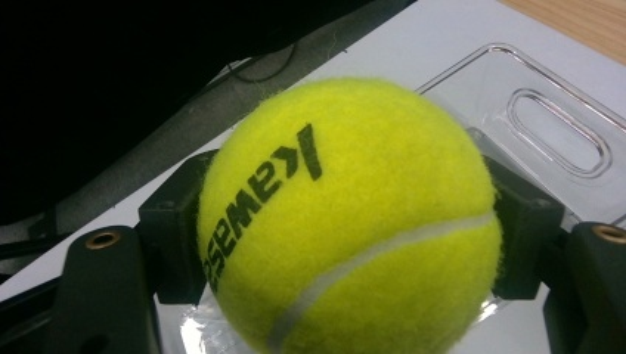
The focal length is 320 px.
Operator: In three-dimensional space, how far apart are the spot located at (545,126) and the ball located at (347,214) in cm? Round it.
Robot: 22 cm
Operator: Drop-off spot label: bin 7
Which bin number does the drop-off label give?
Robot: Bin 7
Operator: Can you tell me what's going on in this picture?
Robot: A fuzzy yellow tennis ball with black lettering sits between two black gripper fingers, with clear plastic on a white surface behind it.
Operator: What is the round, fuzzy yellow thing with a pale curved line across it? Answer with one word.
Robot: Ball
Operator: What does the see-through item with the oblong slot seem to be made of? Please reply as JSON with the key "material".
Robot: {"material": "clear plastic"}
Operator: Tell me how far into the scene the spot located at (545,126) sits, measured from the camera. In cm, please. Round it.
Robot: 21 cm
